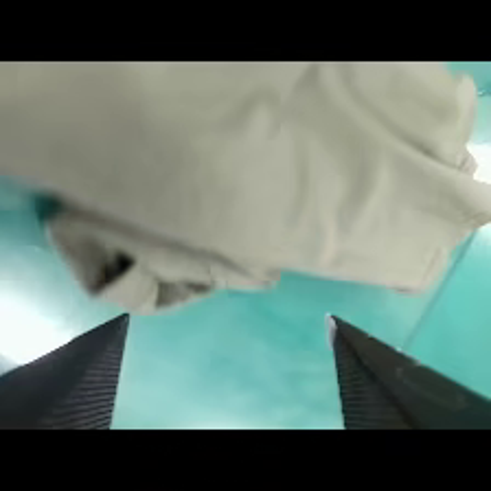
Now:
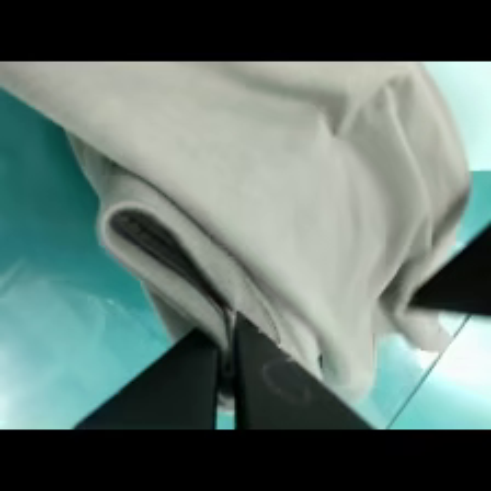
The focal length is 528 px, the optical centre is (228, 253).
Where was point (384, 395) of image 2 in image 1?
[393, 316]
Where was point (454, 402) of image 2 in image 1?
[468, 305]
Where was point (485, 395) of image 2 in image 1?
out of view
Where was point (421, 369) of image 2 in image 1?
[429, 284]
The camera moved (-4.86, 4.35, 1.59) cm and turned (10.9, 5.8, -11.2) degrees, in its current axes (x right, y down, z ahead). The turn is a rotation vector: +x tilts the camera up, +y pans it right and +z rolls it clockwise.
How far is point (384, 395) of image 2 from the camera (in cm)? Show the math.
Match in image 1: (393, 316)
Lens distortion: small
With the camera's turn undone = (393, 316) rotated by (-10.9, -5.8, 11.2) degrees = (317, 445)
Shift in x = 317 - 384 = -67 px
Pixels from centre = 317 - 228 = 89 px
Depth = (focal length * move right - pixels from centre * move ahead) / shift = (528 * (-4.86) - 89 * 1.59) / (-67) = (-2566.08 - 141.51) / (-67) = -2707.59 / (-67) = 40.4 cm
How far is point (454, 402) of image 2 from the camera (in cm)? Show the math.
Match in image 1: (468, 305)
Lens distortion: small
With the camera's turn undone = (468, 305) rotated by (-10.9, -5.8, 11.2) degrees = (391, 447)
Shift in x = 391 - 454 = -63 px
Pixels from centre = 391 - 228 = 163 px
Depth = (focal length * move right - pixels from centre * move ahead) / shift = (528 * (-4.86) - 163 * 1.59) / (-63) = (-2566.08 - 259.17) / (-63) = -2825.25 / (-63) = 44.8 cm
